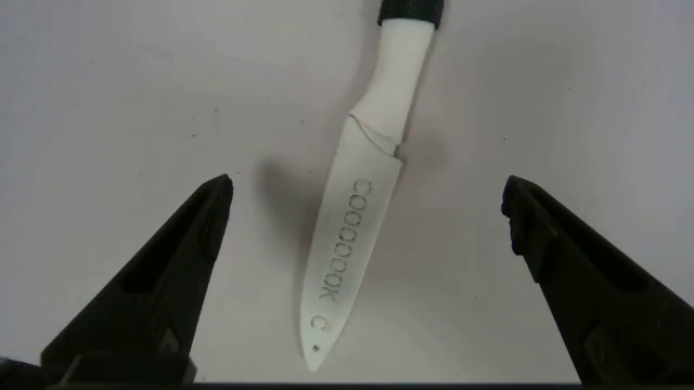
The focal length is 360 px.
In terms of distance to the camera, between the point at x=153, y=99 and the point at x=530, y=215 the larger belongs to the point at x=153, y=99.
The counter at x=131, y=88 has a depth from the camera of 0.131 metres.
In camera coordinates, the white knife at x=356, y=217 has a depth of 0.139 metres.
A string stretched from the point at x=309, y=301 to the point at x=292, y=120 would measure 0.076 metres.
In this image, the depth of the point at x=4, y=56 is roughly 0.126 metres.
The distance between the lens and the point at x=542, y=154 is 0.146 metres.
The point at x=292, y=120 lies at roughly 0.137 metres from the camera.
The camera is separated from the point at x=191, y=185 by 0.141 metres.
